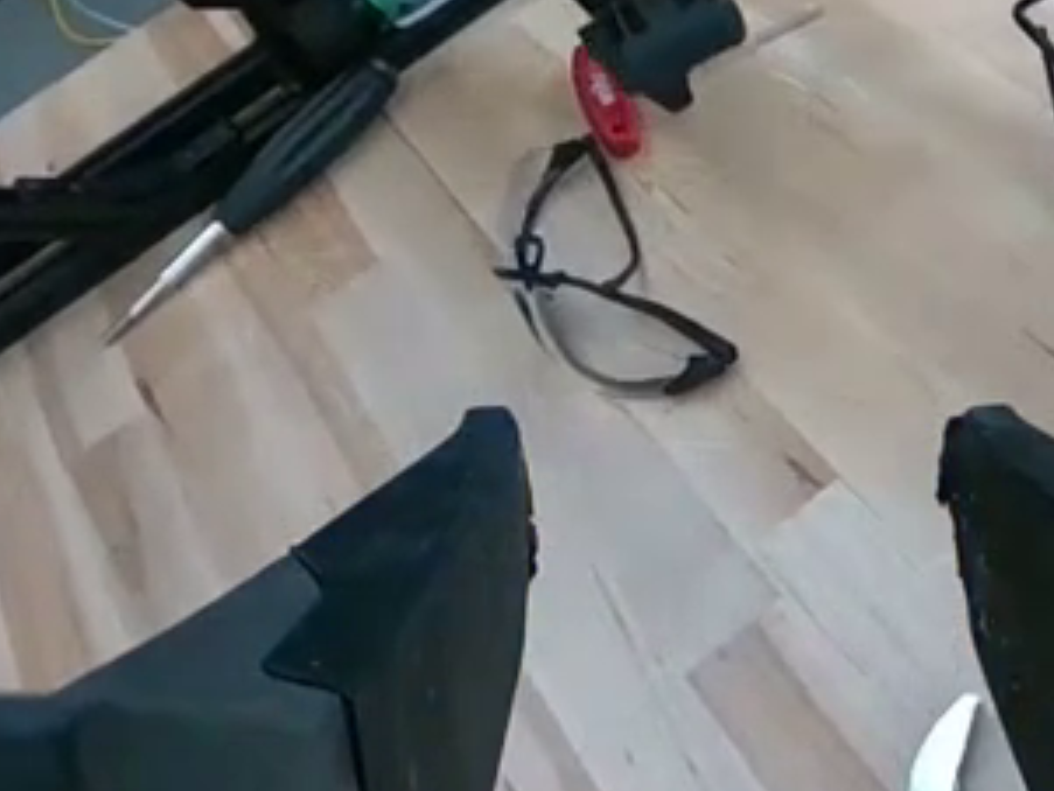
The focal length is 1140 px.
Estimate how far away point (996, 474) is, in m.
0.090
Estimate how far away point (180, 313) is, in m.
0.557
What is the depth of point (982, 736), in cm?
34.6
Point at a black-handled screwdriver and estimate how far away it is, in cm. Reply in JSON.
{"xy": [330, 120], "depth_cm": 57.6}
